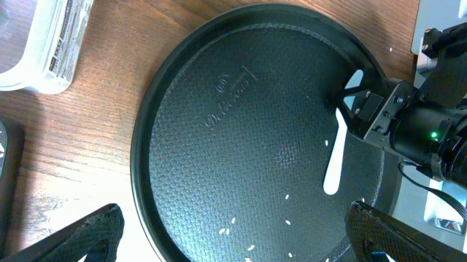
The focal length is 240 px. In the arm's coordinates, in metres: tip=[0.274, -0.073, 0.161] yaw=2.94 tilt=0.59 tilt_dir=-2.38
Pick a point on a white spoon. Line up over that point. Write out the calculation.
White spoon: pixel (334, 166)
Where the gripper would land: (178, 165)
Gap right in the image: about 0.205 m
Gap up in the image: about -0.008 m
Image right, in the arm's axes = (cos(yaw), sin(yaw)) = (cos(2.94), sin(2.94)) = (-0.980, 0.200)
Image up, in the arm's axes = (-sin(yaw), cos(yaw)) = (-0.200, -0.980)
Move = gap right * image right + gap up * image up = 0.205 * (-0.980, 0.200) + (-0.008) * (-0.200, -0.980) = (-0.199, 0.049) m
Target = tip + move = (0.274, -0.073) + (-0.199, 0.049) = (0.075, -0.024) m
Distance to move = sqrt((-0.199)^2 + 0.049^2) = 0.205 m
Already lined up (within 0.02 m)? 0.205 >= 0.02, so no
